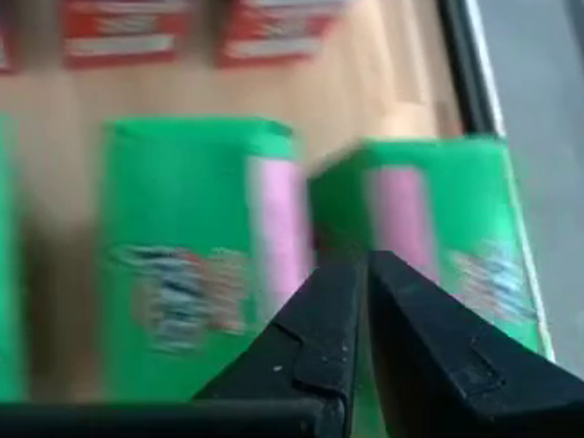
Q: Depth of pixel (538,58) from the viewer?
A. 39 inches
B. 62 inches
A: B. 62 inches
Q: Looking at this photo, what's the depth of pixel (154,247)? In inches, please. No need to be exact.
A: 5 inches.
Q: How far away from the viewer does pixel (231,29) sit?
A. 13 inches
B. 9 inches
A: B. 9 inches
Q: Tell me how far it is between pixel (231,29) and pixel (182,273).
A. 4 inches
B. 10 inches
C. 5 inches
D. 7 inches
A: C. 5 inches
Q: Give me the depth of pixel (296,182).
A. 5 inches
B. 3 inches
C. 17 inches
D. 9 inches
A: A. 5 inches
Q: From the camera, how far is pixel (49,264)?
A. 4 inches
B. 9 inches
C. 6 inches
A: B. 9 inches
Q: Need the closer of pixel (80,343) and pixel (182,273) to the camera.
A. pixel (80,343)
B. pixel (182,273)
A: B. pixel (182,273)
